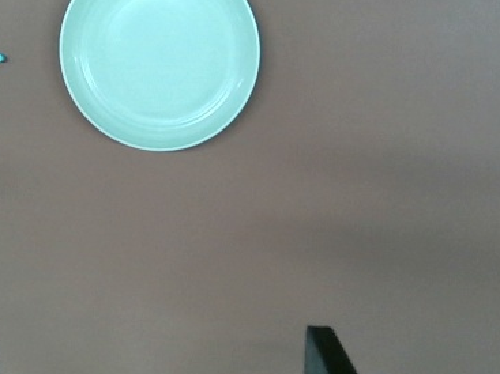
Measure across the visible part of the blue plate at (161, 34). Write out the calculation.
Physical span ≈ 19.9 cm
Opposite edges: (60, 50), (259, 50)
Span in the image = 259 - 60 = 199 px
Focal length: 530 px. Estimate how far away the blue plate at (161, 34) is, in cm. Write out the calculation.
Depth = focal length · physical span / span in the image = 530 · 19.9 / 199 = 53.0 cm
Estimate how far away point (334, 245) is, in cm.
59.1
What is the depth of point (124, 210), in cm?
59.2
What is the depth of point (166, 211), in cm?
59.0
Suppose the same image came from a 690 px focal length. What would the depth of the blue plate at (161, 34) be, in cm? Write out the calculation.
Depth = focal length · physical span / span in the image = 690 · 19.9 / 199 = 69.0 cm
